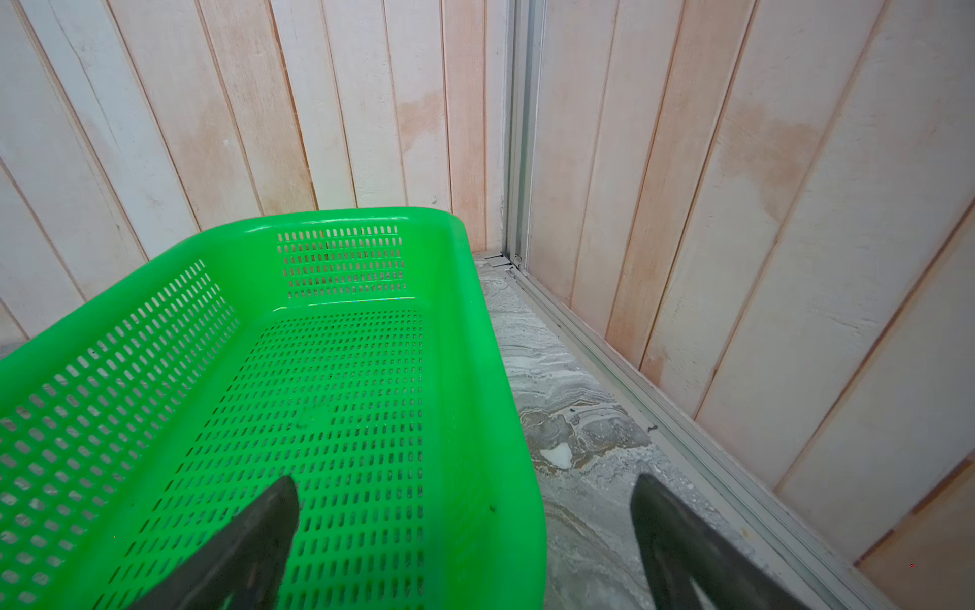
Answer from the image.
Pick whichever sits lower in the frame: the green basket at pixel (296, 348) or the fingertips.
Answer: the fingertips
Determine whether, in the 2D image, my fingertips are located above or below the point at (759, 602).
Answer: above
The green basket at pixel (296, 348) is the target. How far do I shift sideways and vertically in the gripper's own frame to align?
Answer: left by 17.0 centimeters, down by 10.0 centimeters
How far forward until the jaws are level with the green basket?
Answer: about 21.5 centimeters
